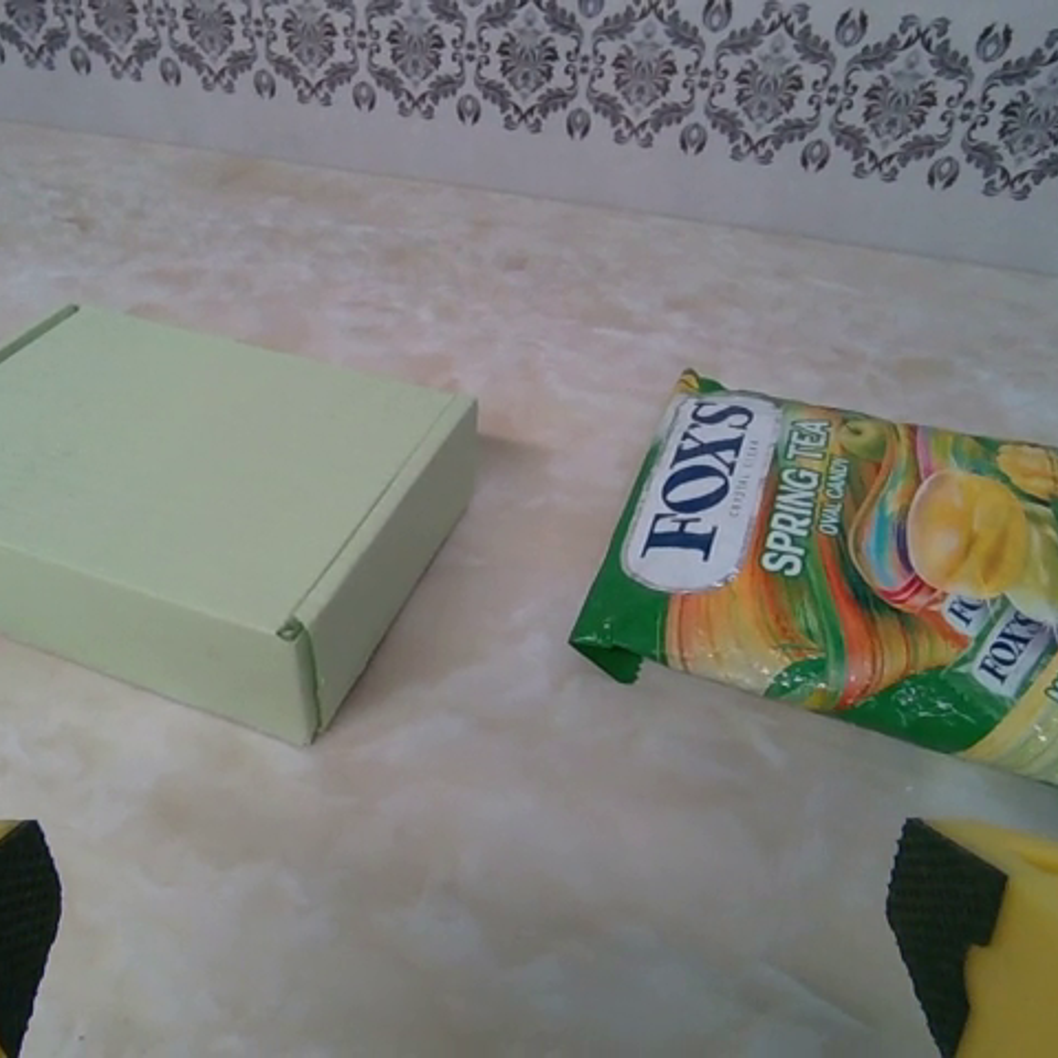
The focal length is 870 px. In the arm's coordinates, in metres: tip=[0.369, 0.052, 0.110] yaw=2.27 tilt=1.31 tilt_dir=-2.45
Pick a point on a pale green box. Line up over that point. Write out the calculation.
Pale green box: pixel (201, 516)
Where the gripper would land: below the picture
Offset right in the picture ≈ -0.068 m
Offset up in the picture ≈ 0.123 m
Picture right, in the arm's axes = (cos(yaw), sin(yaw)) = (cos(2.27), sin(2.27)) = (-0.644, 0.765)
Picture up, in the arm's axes = (-sin(yaw), cos(yaw)) = (-0.765, -0.644)
Move = offset right * picture right + offset up * picture up = -0.068 * (-0.644, 0.765) + 0.123 * (-0.765, -0.644) = (-0.050, -0.131) m
New position = tip + move = (0.369, 0.052) + (-0.050, -0.131) = (0.319, -0.079) m
Distance to move = sqrt((-0.050)^2 + (-0.131)^2) = 0.140 m
Already lined up (within 0.02 m)? 0.140 >= 0.02, so no
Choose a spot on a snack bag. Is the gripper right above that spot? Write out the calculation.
Snack bag: pixel (942, 589)
Where the gripper would land: below the picture
Offset right in the picture ≈ 0.124 m
Offset up in the picture ≈ 0.115 m
Picture right, in the arm's axes = (cos(yaw), sin(yaw)) = (cos(2.27), sin(2.27)) = (-0.644, 0.765)
Picture up, in the arm's axes = (-sin(yaw), cos(yaw)) = (-0.765, -0.644)
Move = offset right * picture right + offset up * picture up = 0.124 * (-0.644, 0.765) + 0.115 * (-0.765, -0.644) = (-0.168, 0.021) m
New position = tip + move = (0.369, 0.052) + (-0.168, 0.021) = (0.201, 0.073) m
Distance to move = sqrt((-0.168)^2 + 0.021^2) = 0.169 m
Lined up (within 0.02 m)? 0.169 >= 0.02, so no
